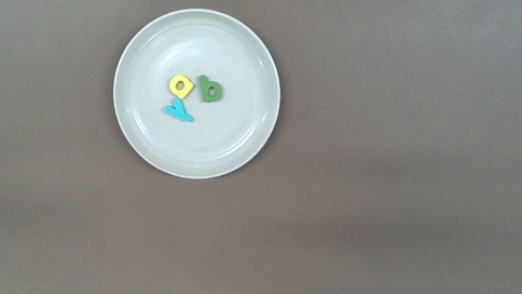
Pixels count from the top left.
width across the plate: 20 cm.
